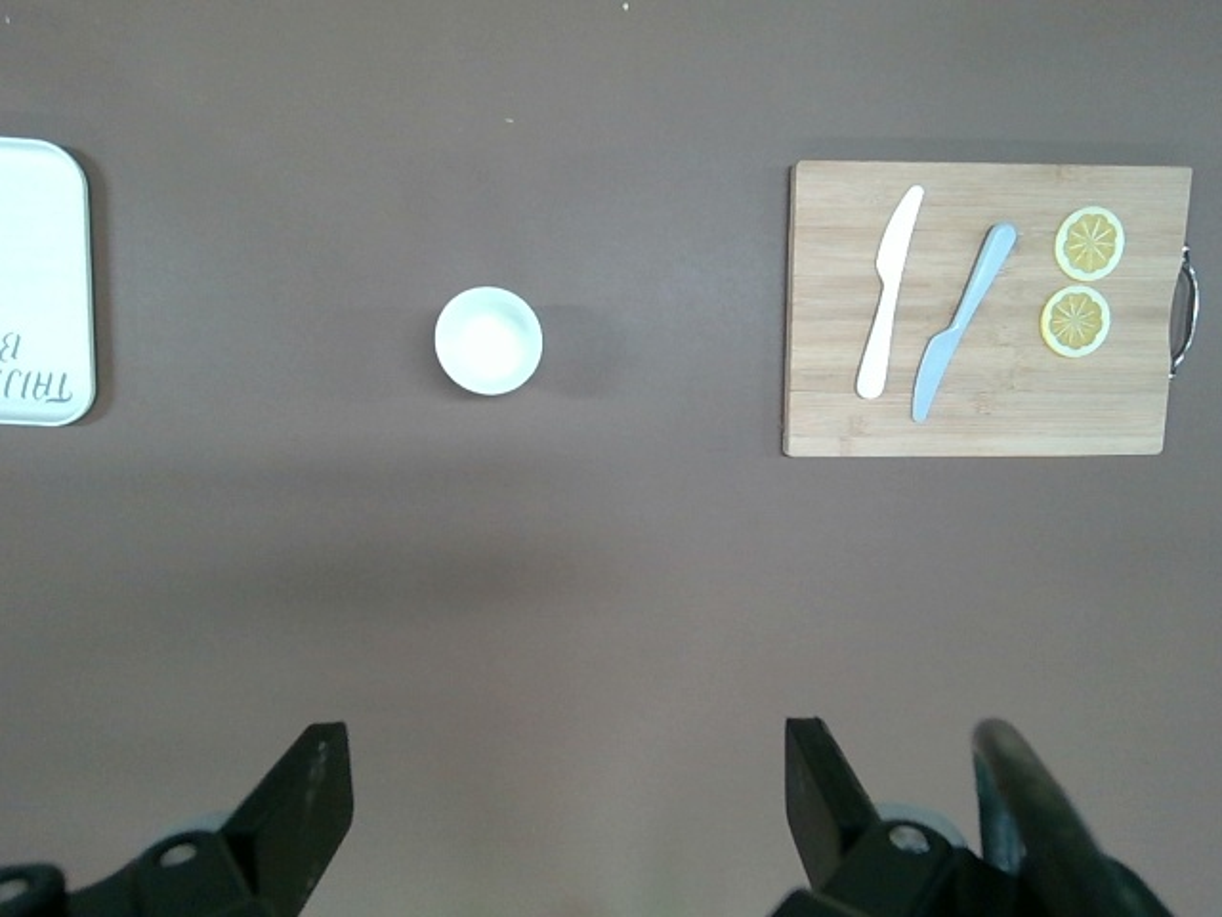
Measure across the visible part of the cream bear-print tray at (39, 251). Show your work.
Actual size ~ 22.2 cm
Edge pixels: (48, 142), (48, 426)
Apparent size = 426 - 142 = 284 px
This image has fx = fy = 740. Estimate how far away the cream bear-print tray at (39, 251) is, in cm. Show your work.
Depth = focal length * actual size / apparent size = 740 * 22.2 / 284 = 57.8 cm
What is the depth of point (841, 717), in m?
0.659
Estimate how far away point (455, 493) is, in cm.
62.0
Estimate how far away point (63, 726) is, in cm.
63.3
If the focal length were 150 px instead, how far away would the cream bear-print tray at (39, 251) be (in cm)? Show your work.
Depth = focal length * actual size / apparent size = 150 * 22.2 / 284 = 11.7 cm
